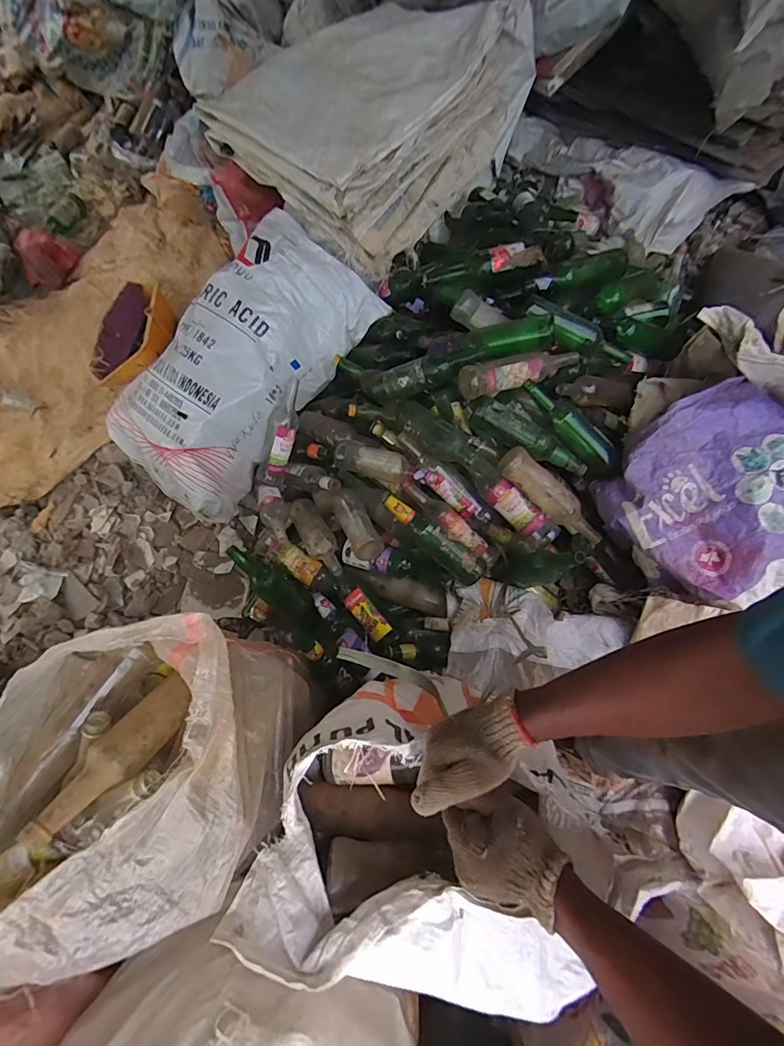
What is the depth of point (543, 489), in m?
0.960
